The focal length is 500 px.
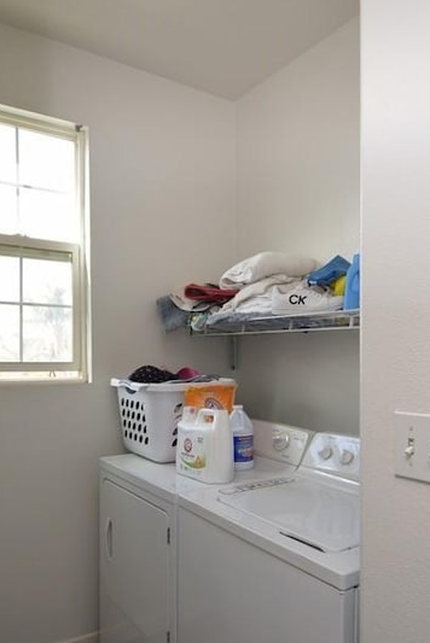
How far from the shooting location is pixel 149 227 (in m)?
2.47

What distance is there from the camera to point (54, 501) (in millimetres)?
2115

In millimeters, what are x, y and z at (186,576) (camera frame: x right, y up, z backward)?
(-88, -795, -1488)

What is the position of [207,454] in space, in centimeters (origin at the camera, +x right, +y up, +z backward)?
(-3, -47, -170)

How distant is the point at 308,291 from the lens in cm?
192

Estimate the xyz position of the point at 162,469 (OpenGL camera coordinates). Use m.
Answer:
(-0.21, -0.59, -1.92)

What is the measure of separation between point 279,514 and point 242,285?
1.04 metres

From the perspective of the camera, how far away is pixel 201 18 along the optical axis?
2.12 m

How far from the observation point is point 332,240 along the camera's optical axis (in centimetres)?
218

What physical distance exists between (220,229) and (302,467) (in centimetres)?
138

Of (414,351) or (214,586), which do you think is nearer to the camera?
(414,351)

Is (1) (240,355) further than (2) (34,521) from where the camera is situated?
Yes

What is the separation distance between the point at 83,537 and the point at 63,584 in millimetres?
214

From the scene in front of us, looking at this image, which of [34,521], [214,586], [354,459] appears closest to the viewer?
[214,586]

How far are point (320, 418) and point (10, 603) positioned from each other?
5.00ft

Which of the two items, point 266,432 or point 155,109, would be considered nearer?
point 266,432

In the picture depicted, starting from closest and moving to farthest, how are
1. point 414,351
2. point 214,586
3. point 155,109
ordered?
point 414,351, point 214,586, point 155,109

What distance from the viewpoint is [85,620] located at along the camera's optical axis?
215 centimetres

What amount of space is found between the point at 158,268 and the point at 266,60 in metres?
1.08

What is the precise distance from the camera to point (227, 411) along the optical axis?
1848mm

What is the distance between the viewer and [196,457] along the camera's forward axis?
1739mm

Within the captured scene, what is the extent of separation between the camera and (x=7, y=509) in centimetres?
201

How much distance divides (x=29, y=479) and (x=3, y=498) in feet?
0.41
